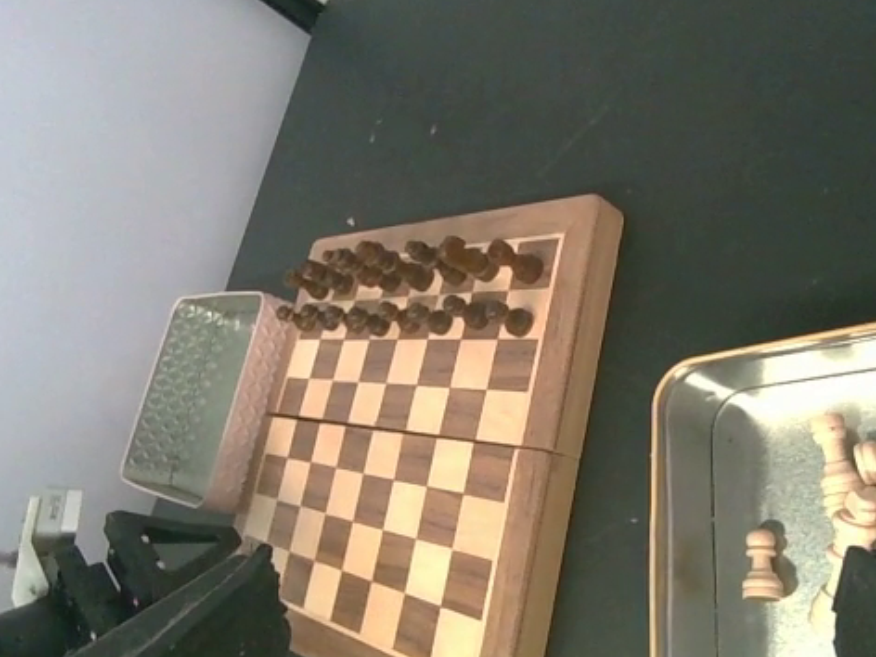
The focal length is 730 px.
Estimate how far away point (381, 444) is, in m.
0.453
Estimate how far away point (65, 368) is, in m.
0.695
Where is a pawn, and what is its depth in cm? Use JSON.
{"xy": [761, 585], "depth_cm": 28.5}
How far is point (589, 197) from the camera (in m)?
0.399
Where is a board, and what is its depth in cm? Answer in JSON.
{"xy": [416, 466], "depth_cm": 42.4}
